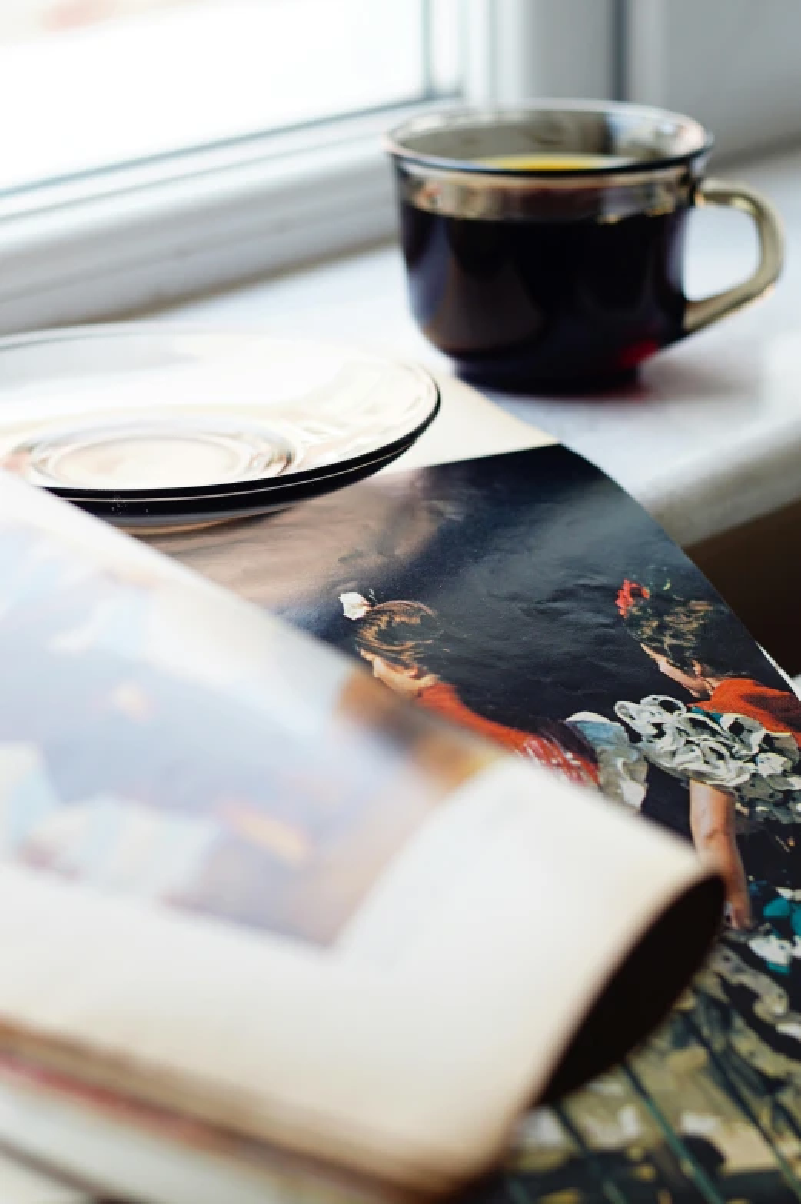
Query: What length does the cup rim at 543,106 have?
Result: Probably 91 mm.
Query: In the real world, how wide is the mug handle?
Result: 27 mm wide.
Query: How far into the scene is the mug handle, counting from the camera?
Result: The camera is 552 mm from the mug handle.
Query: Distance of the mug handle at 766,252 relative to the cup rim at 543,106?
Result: 82 mm
